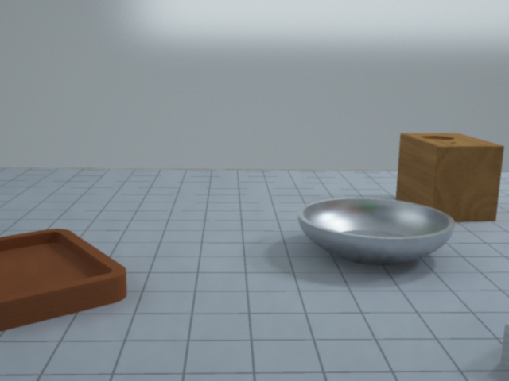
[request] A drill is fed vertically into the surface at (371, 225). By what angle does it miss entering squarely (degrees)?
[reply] 36
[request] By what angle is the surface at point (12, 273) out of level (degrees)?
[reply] 0
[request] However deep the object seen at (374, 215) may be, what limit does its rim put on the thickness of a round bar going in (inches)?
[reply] 4.3
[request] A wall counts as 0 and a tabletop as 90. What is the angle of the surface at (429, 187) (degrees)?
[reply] 0
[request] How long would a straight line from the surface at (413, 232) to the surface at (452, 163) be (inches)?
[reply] 3.9
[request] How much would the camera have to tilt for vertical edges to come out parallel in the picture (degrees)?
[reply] 13
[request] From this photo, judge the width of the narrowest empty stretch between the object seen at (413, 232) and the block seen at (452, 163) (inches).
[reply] 2.2
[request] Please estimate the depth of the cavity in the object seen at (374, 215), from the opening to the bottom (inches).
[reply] 0.9
